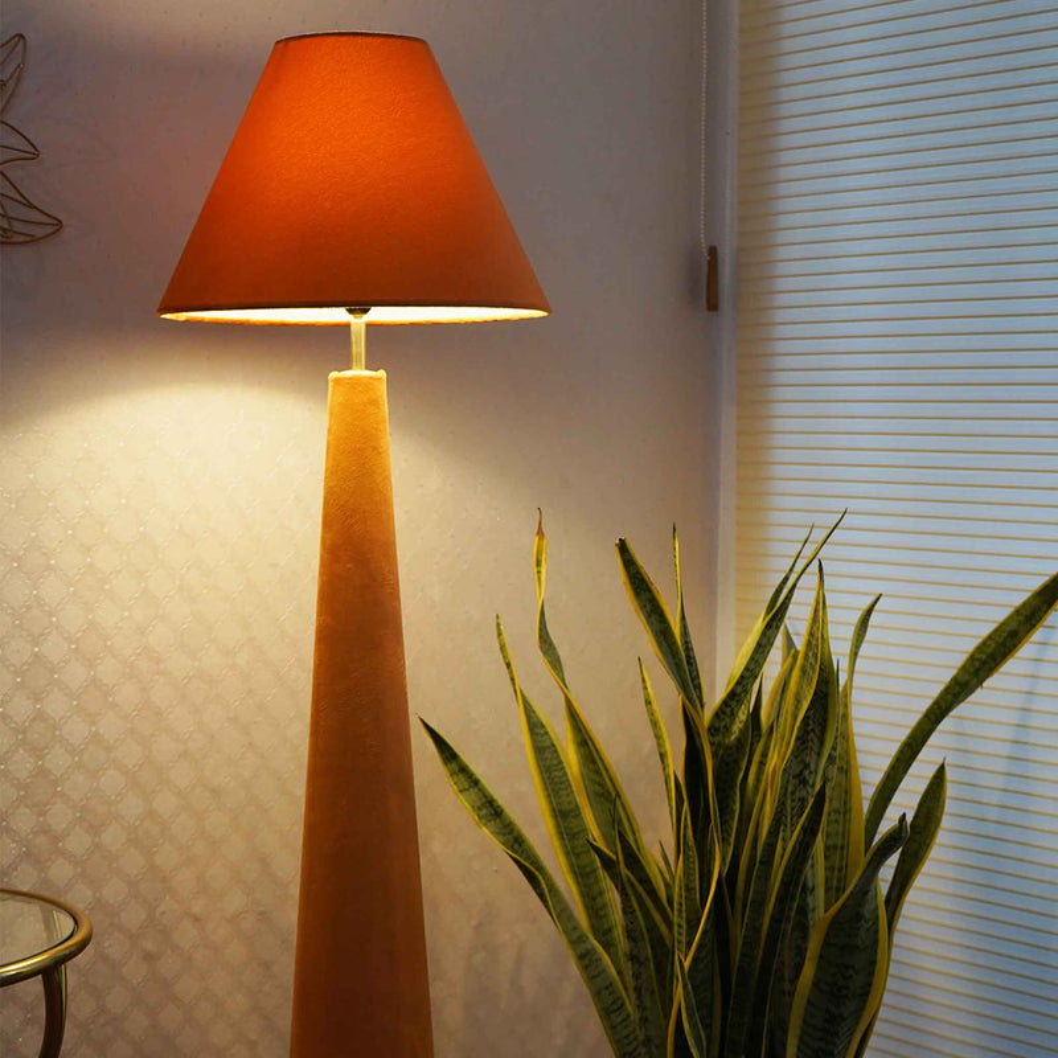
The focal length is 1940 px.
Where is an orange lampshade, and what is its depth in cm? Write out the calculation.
Pixel: (353, 200)
Edge pixels: (208, 197), (501, 205)
Size in the image = √((501 − 208)² + (205 − 197)²) = 293 px
Physical size ≈ 31.0 cm
Depth = focal length × physical size / size in the image = 1940 × 31.0 / 293 = 205.3 cm
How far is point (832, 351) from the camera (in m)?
2.855
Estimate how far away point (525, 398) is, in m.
2.781
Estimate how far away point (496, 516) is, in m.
2.755
